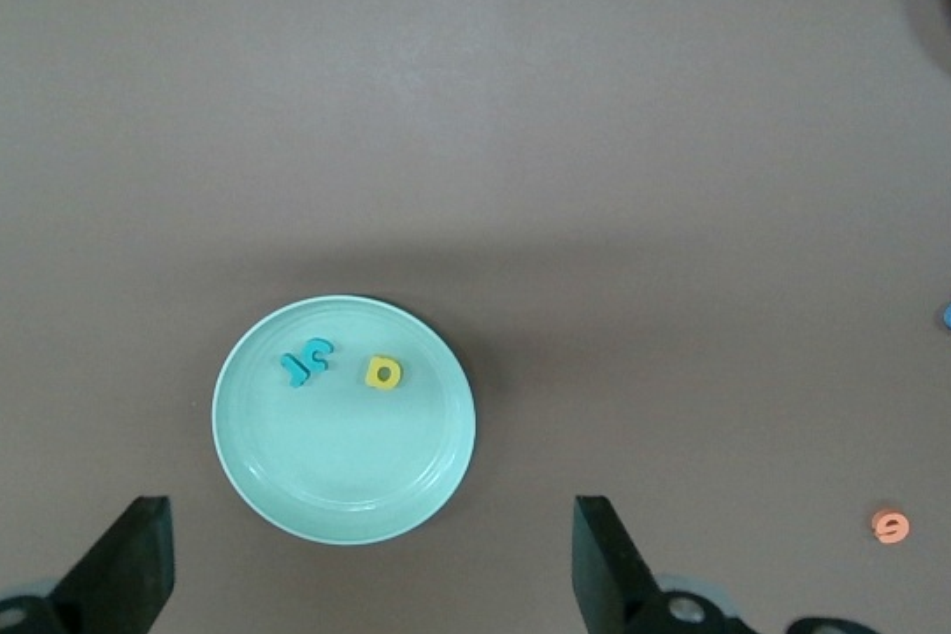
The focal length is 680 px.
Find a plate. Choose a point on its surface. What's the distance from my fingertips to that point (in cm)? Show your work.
Where the fingertips would meet: at (375, 510), depth ~ 16.4 cm
Plate: at (344, 461), depth ~ 53.4 cm
Forward = object depth - fingertip depth = 53.4 - 16.4 = 37.0 cm
Right of the fingertips ~ -4.7 cm
Down from the fingertips ~ 10.1 cm
Distance = sqrt(forward**2 + right**2 + down**2) = sqrt(37.0**2 + (-4.7)**2 + 10.1**2) = 38.6 cm
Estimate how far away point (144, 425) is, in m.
0.538
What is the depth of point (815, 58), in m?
0.484
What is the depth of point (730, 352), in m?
0.520
